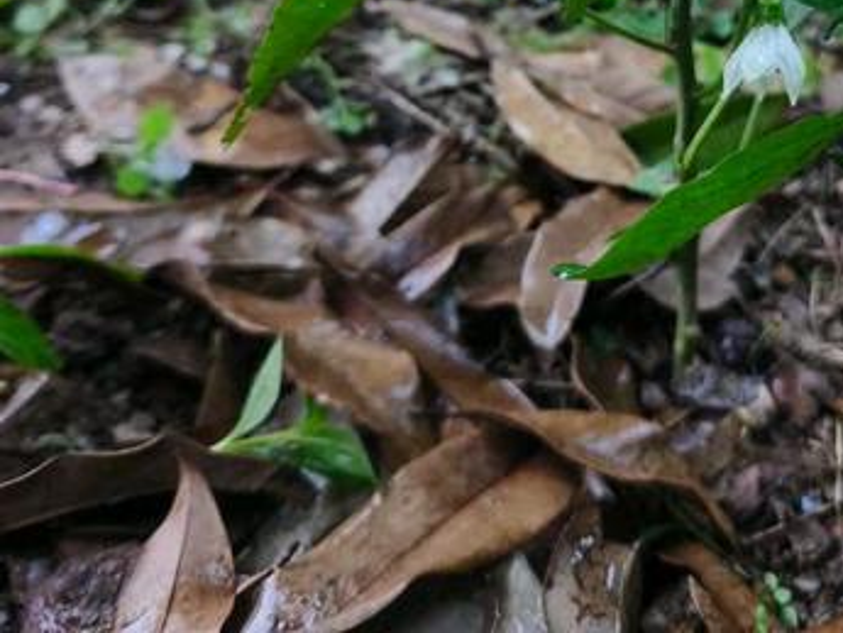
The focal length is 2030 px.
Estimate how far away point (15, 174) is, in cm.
48.8
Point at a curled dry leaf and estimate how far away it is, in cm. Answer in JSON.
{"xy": [555, 428], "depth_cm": 41.5}
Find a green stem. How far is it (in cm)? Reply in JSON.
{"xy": [682, 133], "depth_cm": 41.5}
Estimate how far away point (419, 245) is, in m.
0.473
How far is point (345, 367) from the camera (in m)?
0.435
